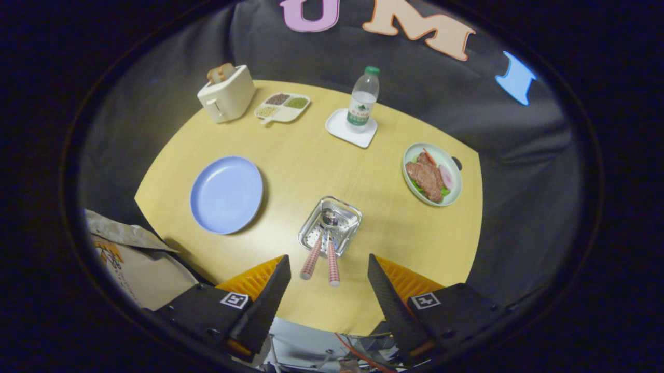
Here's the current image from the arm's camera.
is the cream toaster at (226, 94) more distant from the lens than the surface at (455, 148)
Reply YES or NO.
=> NO.
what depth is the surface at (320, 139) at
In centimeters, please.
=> Approx. 44.1 cm.
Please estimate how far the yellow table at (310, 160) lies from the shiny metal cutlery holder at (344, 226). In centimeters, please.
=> Approx. 20.2 cm.
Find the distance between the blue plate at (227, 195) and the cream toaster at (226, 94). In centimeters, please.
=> Approx. 33.7 cm.
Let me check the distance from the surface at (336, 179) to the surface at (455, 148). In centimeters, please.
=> Approx. 46.4 cm.
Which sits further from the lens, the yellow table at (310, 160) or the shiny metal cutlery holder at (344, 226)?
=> The yellow table.
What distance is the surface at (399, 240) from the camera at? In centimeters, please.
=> Approx. 35.5 cm.
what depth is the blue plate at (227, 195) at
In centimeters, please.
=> Approx. 35.2 cm.
